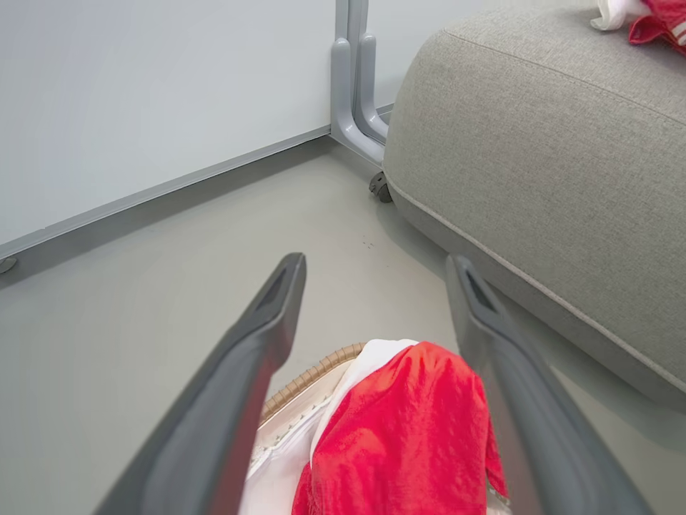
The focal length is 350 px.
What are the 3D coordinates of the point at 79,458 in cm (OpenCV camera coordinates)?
(-27.3, 20.9, 36.9)

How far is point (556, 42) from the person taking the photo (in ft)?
1.080

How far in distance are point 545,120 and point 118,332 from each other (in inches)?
22.02

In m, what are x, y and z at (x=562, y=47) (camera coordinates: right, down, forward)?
(0.221, -0.212, 0.324)

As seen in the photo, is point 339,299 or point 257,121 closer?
point 339,299

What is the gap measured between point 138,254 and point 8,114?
9.29 inches

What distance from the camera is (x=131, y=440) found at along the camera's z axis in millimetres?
384

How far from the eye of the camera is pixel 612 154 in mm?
291

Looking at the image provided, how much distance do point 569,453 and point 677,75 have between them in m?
0.399

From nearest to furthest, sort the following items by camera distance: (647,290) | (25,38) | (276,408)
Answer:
(276,408) → (647,290) → (25,38)

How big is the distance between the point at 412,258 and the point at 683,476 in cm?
43.8

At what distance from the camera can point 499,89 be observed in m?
0.347

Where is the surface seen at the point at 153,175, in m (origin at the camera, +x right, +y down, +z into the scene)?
(-0.283, -0.123, 0.531)

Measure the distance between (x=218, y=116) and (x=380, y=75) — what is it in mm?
369

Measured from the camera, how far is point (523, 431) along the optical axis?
0.200ft

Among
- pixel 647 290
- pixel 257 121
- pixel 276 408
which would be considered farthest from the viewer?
pixel 257 121

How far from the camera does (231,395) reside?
6.7 cm

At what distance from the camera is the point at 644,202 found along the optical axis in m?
0.284

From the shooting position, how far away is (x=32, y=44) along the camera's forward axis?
35.5 centimetres

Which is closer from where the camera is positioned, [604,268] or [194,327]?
[604,268]

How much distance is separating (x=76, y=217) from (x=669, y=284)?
27.67 inches

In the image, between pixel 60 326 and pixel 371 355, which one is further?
pixel 60 326

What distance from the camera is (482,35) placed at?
36.5 cm
